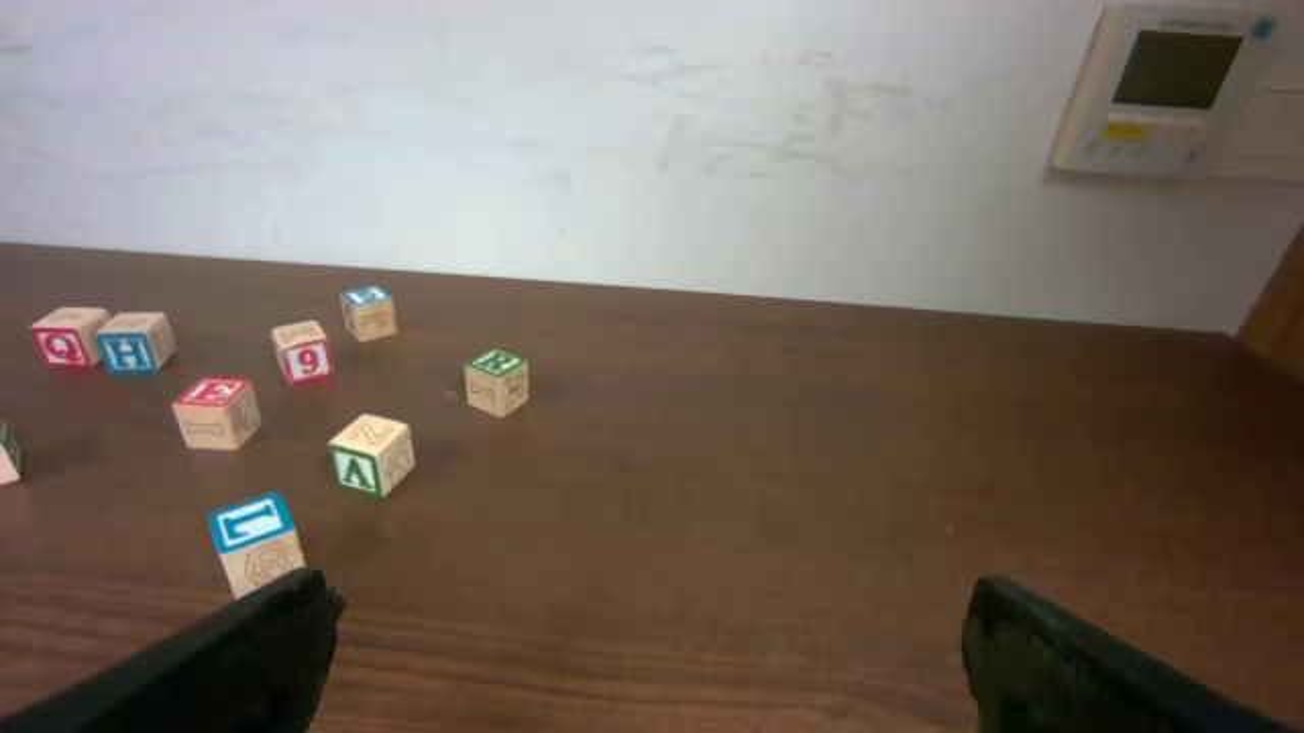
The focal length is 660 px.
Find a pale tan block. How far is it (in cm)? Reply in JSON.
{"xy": [373, 457], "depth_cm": 34.2}
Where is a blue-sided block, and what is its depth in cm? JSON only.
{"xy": [251, 520], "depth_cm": 29.4}
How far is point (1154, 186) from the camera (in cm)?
56.0
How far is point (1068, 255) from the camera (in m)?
0.597
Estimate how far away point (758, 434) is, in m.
0.434
